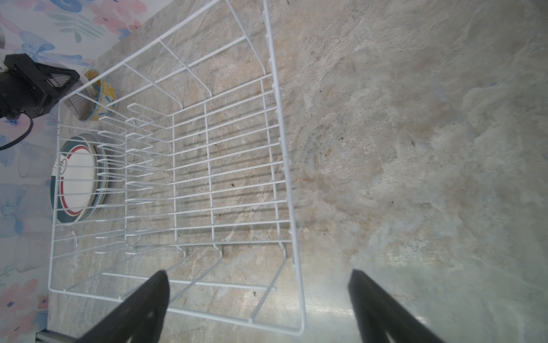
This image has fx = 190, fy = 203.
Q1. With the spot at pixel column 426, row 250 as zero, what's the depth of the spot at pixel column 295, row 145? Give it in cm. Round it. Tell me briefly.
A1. Something like 8 cm.

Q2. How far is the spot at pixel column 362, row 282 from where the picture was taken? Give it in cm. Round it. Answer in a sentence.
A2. It's about 8 cm away.

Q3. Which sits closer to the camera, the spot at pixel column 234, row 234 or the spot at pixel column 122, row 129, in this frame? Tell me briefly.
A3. The spot at pixel column 234, row 234, I think.

